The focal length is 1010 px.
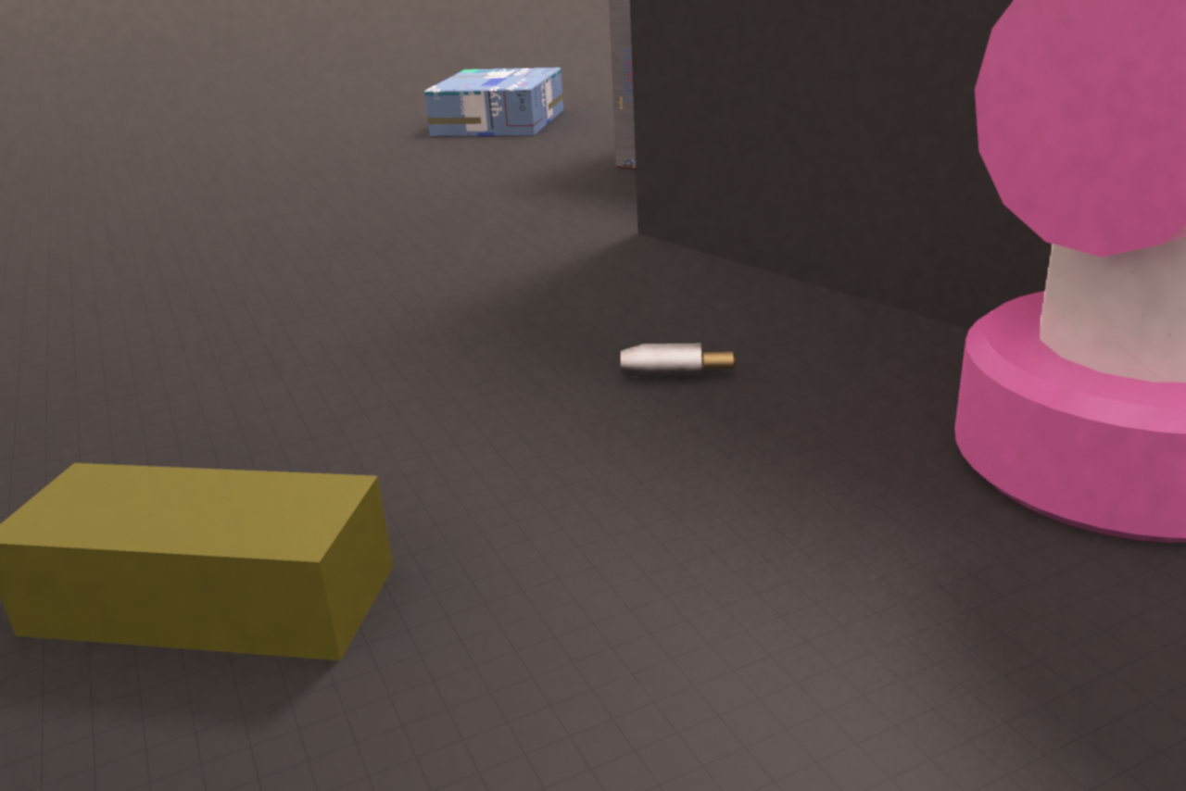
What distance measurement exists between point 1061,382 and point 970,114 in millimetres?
125

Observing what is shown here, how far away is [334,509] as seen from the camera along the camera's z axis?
220mm

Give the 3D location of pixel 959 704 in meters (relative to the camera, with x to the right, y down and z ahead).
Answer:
(0.070, 0.059, 0.193)

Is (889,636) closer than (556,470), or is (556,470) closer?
(889,636)

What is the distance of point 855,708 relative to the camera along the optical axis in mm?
194

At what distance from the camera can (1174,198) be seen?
0.201m

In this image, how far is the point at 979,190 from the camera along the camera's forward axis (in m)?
0.329

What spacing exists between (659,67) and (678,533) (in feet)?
0.796

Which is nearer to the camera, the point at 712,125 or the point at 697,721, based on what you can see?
the point at 697,721

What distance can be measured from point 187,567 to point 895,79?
0.268 metres

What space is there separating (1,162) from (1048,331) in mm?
685

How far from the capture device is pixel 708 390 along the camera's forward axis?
1.046ft

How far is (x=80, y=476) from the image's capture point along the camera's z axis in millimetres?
239

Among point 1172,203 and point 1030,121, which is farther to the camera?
point 1030,121

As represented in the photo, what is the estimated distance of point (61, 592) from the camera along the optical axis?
21.9 centimetres

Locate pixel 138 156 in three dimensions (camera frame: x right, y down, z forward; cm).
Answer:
(-30.4, -16.0, 67.4)

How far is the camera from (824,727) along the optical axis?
19.0 cm

